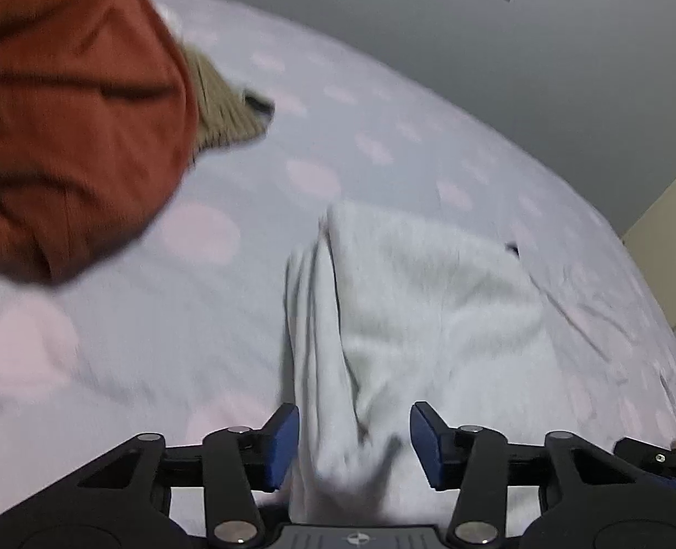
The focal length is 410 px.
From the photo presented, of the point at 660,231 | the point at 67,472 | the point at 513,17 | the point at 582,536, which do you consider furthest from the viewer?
the point at 660,231

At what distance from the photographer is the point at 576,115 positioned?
5.517 ft

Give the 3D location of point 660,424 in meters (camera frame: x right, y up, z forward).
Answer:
(0.502, -0.221, 0.452)

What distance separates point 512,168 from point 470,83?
1027 millimetres

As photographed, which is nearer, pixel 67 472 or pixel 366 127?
pixel 67 472

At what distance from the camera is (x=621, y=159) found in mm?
1771

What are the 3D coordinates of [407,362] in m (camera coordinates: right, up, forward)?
(0.039, -0.049, 0.221)

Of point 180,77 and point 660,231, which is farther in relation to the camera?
point 660,231

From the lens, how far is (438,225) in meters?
0.31

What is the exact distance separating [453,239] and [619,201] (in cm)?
227.3

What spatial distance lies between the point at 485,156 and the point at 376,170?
0.45 m

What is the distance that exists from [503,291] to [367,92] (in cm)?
58.9

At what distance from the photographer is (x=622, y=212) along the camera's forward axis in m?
1.97

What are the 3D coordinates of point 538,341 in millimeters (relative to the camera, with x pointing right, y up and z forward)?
(167, -53, 306)

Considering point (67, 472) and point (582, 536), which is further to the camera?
point (67, 472)

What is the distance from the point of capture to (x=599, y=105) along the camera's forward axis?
1622 mm

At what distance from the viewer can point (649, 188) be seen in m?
1.83

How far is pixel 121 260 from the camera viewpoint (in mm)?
253

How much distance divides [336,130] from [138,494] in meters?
0.55

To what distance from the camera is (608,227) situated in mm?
1122

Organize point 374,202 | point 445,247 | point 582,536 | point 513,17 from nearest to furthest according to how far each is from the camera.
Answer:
point 582,536
point 445,247
point 374,202
point 513,17

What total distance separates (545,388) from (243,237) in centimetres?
26.6

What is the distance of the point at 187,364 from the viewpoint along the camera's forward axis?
226mm
